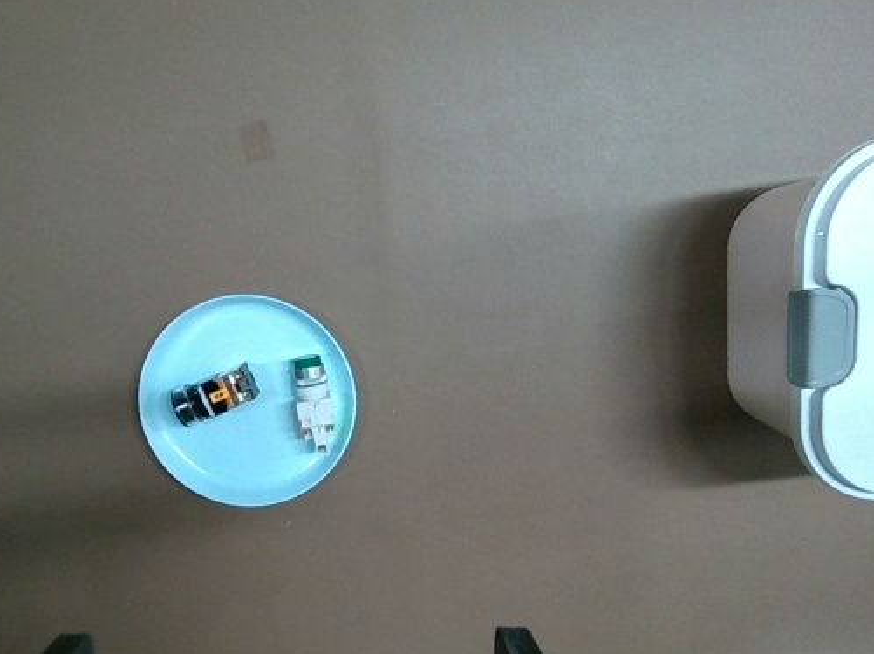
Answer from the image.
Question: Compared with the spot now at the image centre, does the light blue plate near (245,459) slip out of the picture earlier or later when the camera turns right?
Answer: earlier

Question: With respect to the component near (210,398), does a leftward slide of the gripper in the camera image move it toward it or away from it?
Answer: toward it

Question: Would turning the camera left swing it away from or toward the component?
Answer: toward

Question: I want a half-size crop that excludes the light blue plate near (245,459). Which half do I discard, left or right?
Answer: left

